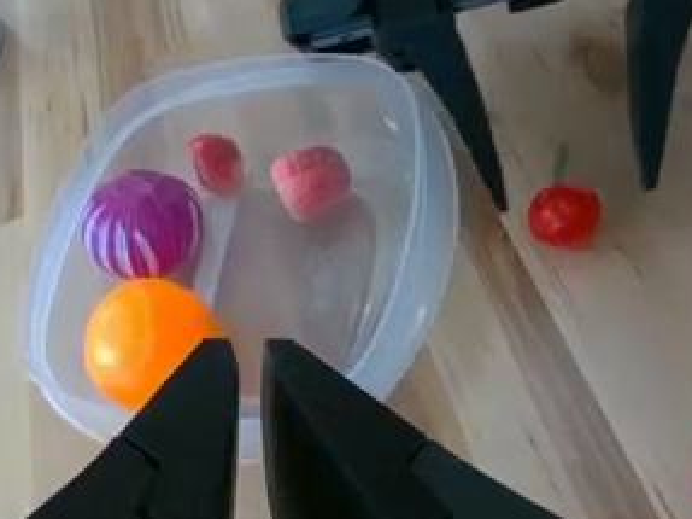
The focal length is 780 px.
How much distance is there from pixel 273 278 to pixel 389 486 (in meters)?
0.26

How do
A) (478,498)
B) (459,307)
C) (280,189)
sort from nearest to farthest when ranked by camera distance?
(478,498)
(459,307)
(280,189)

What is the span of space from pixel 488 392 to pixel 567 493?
0.04 m

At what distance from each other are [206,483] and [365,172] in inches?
11.19

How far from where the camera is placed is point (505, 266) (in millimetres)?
302

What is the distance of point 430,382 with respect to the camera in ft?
0.94

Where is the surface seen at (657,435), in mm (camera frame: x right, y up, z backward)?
(91, -53, -258)

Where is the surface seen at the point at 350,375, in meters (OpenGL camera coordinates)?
(0.000, -0.043, -0.295)

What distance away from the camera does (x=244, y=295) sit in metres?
0.33

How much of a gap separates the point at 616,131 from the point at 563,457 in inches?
5.02

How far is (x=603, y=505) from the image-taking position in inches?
9.91

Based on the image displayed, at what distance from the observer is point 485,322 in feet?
0.96

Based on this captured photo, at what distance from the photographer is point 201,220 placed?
349 millimetres

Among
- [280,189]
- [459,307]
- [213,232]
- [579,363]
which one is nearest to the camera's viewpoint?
[579,363]

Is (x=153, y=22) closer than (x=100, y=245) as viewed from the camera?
No

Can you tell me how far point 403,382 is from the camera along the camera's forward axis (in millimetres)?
290

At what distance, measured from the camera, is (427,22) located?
290 millimetres

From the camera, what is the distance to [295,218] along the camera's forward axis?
322 millimetres

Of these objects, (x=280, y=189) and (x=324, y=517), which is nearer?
(x=324, y=517)

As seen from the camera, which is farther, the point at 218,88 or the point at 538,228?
the point at 218,88

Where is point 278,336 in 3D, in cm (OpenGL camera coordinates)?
(-2.8, -3.1, -31.4)

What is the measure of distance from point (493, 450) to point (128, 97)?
0.875ft

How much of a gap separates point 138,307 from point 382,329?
93 mm
